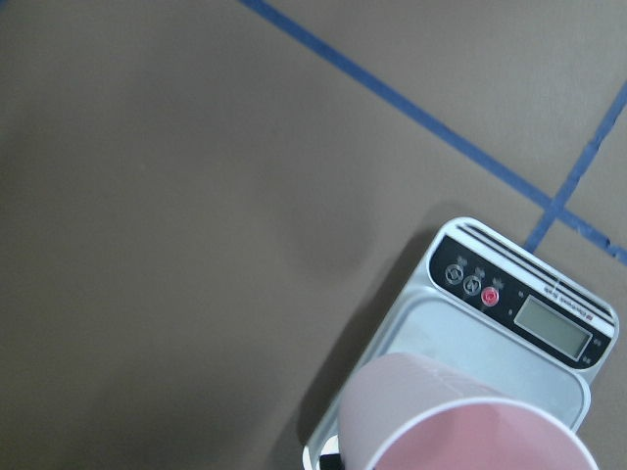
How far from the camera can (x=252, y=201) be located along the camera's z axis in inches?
12.25

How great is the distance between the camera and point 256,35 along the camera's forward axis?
1.013 ft

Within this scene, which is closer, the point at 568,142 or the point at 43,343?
the point at 43,343

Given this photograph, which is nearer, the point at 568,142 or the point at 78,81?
the point at 78,81

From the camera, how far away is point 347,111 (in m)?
0.31

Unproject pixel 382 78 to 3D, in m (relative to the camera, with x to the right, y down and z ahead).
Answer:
(0.047, -0.110, 0.315)

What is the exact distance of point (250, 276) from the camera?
1.026 ft

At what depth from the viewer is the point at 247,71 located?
12.16 inches

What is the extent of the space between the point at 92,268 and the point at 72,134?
9.0 centimetres

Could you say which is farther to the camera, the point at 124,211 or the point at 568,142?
the point at 568,142

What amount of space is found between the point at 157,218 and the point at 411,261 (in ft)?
0.58

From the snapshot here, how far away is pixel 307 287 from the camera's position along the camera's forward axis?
1.035 ft

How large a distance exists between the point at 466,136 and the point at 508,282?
0.10 m

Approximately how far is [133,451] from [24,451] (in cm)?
7.3

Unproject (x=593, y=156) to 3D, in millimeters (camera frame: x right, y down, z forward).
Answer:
(201, -59, 327)

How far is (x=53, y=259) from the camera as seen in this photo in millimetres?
303

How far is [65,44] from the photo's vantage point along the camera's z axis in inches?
11.81

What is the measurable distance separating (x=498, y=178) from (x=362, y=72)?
12.1 centimetres

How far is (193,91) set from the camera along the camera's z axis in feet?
1.01

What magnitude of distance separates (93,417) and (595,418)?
357 millimetres

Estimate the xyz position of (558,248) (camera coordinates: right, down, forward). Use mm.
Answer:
(176, 8, 328)
